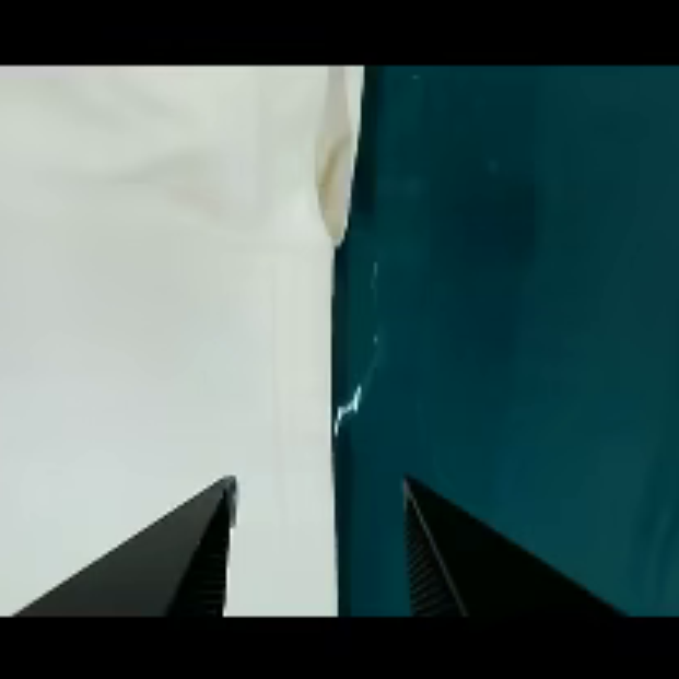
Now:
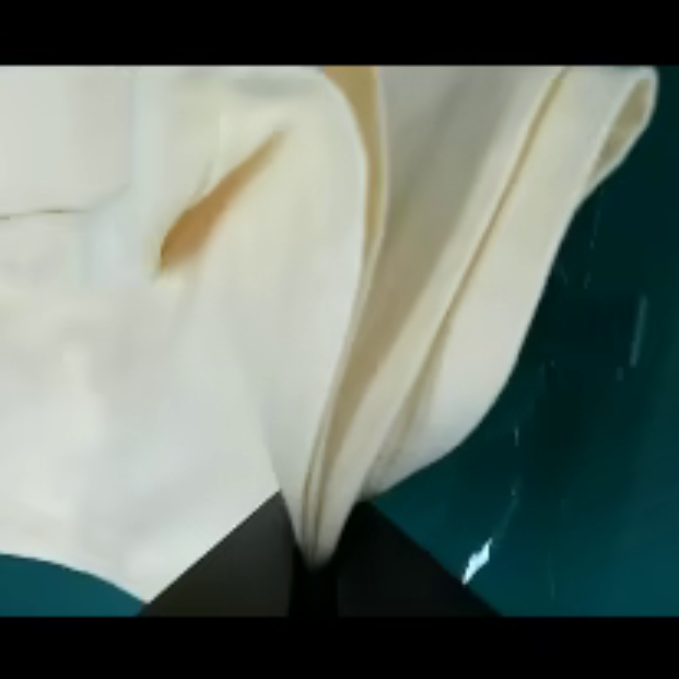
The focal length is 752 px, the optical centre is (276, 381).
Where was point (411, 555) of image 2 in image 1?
on the gripper
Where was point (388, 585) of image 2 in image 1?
on the gripper
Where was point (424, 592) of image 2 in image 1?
on the gripper
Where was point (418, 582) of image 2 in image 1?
on the gripper
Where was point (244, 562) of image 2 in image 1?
on the gripper
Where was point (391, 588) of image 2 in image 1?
on the gripper
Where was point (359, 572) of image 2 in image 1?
on the gripper
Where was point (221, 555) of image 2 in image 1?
on the gripper
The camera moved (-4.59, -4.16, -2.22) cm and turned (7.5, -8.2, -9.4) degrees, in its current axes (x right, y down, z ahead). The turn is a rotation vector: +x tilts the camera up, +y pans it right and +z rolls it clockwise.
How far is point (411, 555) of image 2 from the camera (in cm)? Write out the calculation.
In image 1: it moves with the camera, so can't triangulate
Estimated depth ≈ 12.3 cm
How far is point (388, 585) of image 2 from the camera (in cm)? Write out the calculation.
In image 1: it moves with the camera, so can't triangulate
Estimated depth ≈ 11.3 cm
